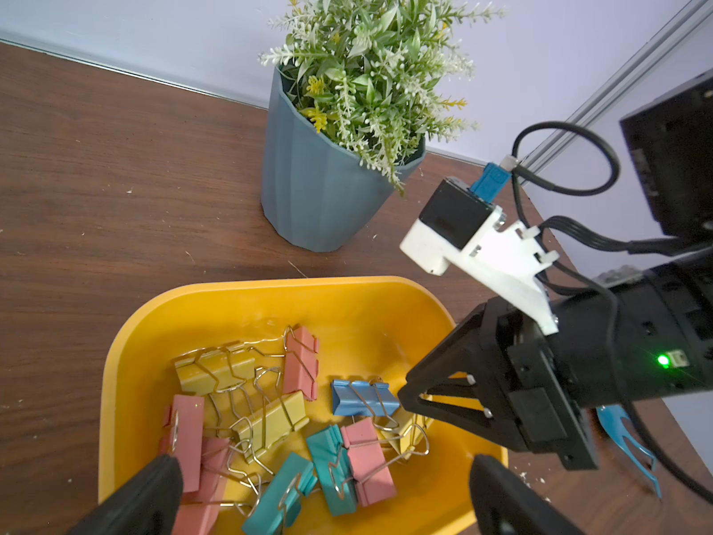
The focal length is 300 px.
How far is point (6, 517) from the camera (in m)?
0.156
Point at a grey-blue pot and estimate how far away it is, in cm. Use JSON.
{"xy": [325, 195], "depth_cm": 24.3}
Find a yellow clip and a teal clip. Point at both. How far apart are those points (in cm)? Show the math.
Yellow clip: at (268, 430), depth ≈ 20.8 cm
Teal clip: at (330, 459), depth ≈ 21.3 cm
Offset across the image ≈ 4.9 cm
Depth offset = 21.3 - 20.8 = 0.5 cm
Total distance = √(offset across the image² + depth offset²) = √(4.9² + 0.5²) = 4.9 cm
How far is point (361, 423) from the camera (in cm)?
23.4
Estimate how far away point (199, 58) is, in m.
0.368
